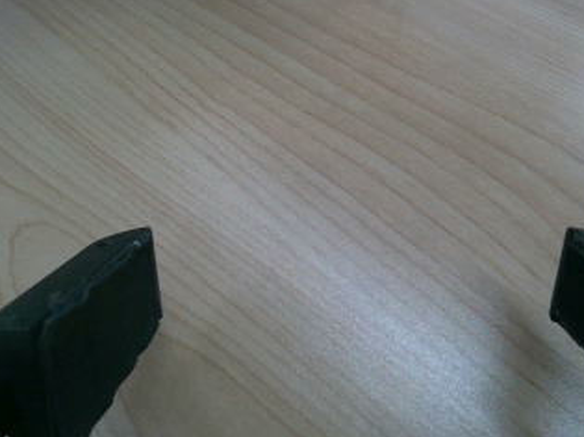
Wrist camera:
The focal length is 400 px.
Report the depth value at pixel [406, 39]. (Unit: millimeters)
Approximately 160 millimeters.

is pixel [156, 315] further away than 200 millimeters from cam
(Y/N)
N

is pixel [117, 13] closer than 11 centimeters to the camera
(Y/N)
N

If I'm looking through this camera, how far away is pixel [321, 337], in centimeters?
Pixel [321, 337] sits about 11 centimeters away.

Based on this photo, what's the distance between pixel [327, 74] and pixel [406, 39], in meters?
My estimate is 0.04 meters.

